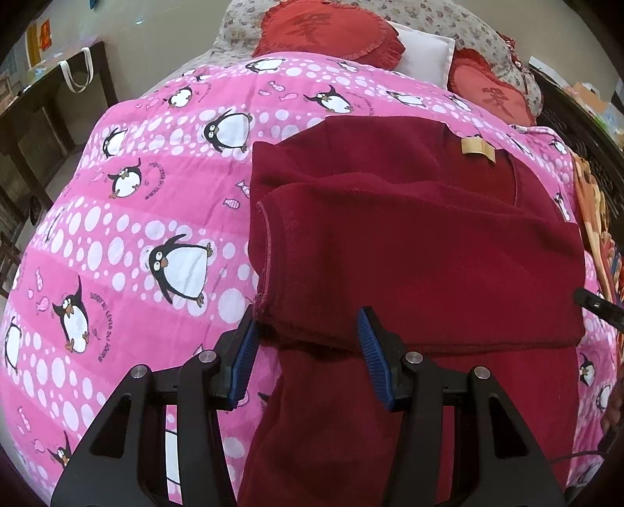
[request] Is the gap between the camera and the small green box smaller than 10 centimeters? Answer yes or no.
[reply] I don't see a small green box.
[request] From this vantage point, how far off is the pink penguin quilt located at 129,218? Answer in a sentence.
[reply] From where the picture was taken, the pink penguin quilt located at 129,218 is about 15.9 centimeters away.
[request] Point to a dark red knit garment.
[reply] 421,249
[request] Locate the tan neck label and estimate the distance from the camera (cm).
[reply] 477,150, 17.5 centimeters
